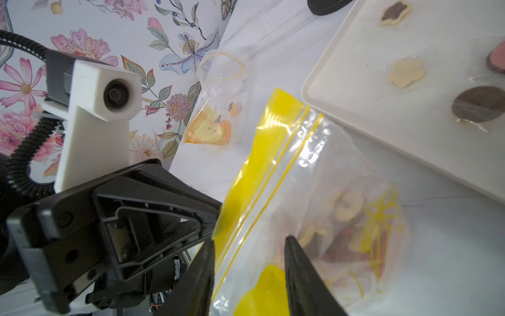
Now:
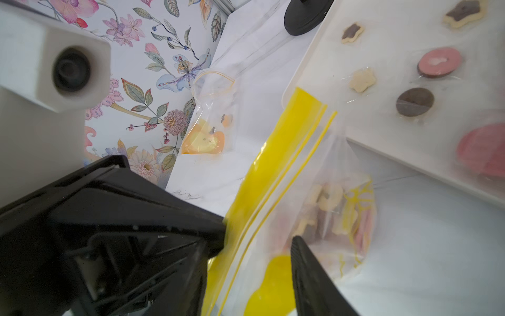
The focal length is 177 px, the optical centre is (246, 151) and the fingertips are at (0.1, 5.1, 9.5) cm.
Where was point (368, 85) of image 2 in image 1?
[413, 79]
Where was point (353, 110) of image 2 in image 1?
[391, 109]
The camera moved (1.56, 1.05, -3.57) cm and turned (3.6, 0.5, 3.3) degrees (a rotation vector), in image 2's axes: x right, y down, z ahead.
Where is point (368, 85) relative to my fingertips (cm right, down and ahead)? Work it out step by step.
Same point in image 1: (413, 79)
Lens distortion: small
With the camera's turn undone = (413, 79) rotated by (-3.6, -0.5, -3.3) degrees = (402, 83)
Parallax in x = 402 - 368 = 34 px
Pixels from centre = 402 - 246 = 156 px
Depth = (focal length * move right - pixels from centre * move ahead) / parallax = (177 * 1.56 - 156 * (-3.57)) / 34 = (276.12 - (-556.92)) / 34 = 833.04 / 34 = 24.5 cm
Right of the camera ~ 16.9 cm
Down from the camera ~ -8.5 cm
From the fingertips = (right, down, depth) - fingertips = (16.9, -8.5, 24.5) - (0.1, 5.1, 9.5) = (16.8, -13.6, 15.0) cm
If I closed now, would that point be between the fingertips? no
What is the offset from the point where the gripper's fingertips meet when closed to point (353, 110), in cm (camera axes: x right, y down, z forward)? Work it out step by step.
Same point in image 1: (391, 109)
Lens distortion: small
With the camera's turn undone = (391, 109) rotated by (-3.6, -0.5, -3.3) degrees = (384, 113)
Parallax in x = 384 - 353 = 31 px
Pixels from centre = 384 - 246 = 138 px
Depth = (focal length * move right - pixels from centre * move ahead) / parallax = (177 * 1.56 - 138 * (-3.57)) / 31 = (276.12 - (-492.66)) / 31 = 768.78 / 31 = 24.8 cm
Right of the camera ~ 15.0 cm
Down from the camera ~ -5.4 cm
From the fingertips = (right, down, depth) - fingertips = (15.0, -5.4, 24.8) - (0.1, 5.1, 9.5) = (14.9, -10.5, 15.3) cm
If I closed now, would that point be between the fingertips? no
